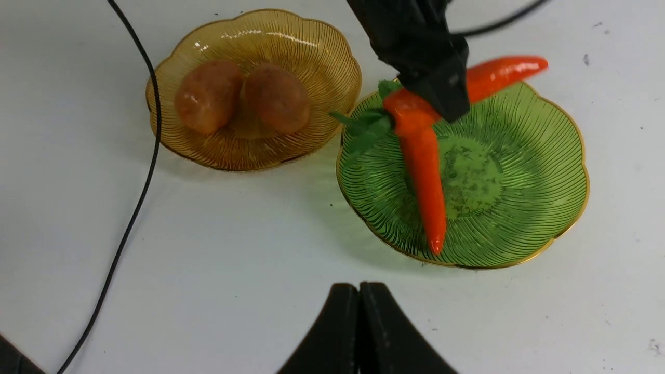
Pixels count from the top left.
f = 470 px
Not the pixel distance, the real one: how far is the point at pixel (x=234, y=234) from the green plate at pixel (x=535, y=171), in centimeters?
Close to 32.7 centimetres.
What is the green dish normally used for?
Serving or holding food
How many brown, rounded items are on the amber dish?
Two
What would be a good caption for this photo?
A black robot gripper reaches over carrot-like items on a green plate, beside an amber plate of brown, potato-like items.
